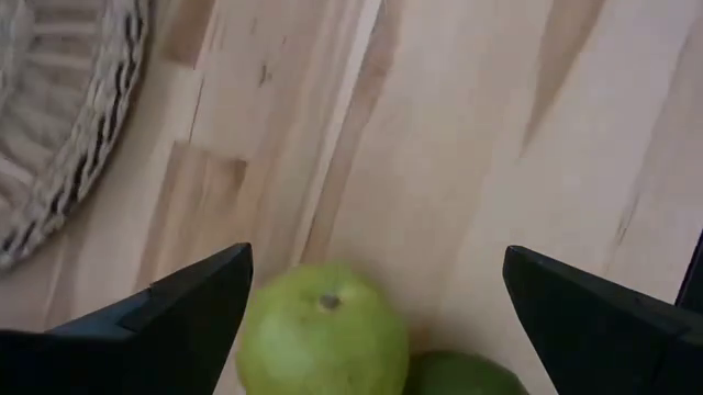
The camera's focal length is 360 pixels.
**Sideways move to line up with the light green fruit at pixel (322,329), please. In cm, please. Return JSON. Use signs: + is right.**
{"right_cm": -2.4}

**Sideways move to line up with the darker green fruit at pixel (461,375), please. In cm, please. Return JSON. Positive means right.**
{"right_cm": 4.4}

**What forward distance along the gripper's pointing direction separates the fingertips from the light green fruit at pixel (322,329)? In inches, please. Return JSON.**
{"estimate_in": 1.2}

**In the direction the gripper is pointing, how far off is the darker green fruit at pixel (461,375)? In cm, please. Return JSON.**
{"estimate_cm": 4.0}

